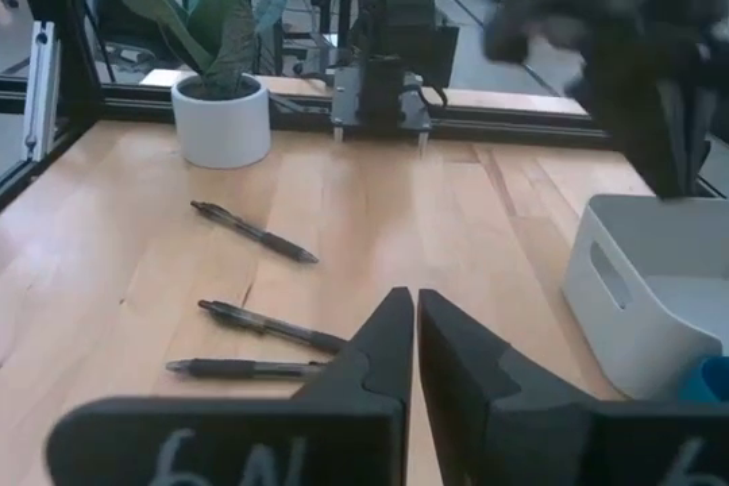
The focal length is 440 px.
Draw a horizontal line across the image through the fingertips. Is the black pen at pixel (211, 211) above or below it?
above
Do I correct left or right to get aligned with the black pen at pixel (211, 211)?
left
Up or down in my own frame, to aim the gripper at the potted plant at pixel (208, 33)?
up
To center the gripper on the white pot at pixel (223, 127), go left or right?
left
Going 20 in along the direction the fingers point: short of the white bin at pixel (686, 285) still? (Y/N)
N
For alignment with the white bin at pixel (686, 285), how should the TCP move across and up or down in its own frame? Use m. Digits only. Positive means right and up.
0.268, -0.115
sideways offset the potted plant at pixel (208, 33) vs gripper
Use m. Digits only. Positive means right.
-0.162
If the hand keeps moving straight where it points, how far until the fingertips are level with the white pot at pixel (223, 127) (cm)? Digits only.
35.9
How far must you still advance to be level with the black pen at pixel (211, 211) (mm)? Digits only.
290
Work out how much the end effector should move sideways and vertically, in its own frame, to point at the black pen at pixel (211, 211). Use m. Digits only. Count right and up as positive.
-0.162, -0.059
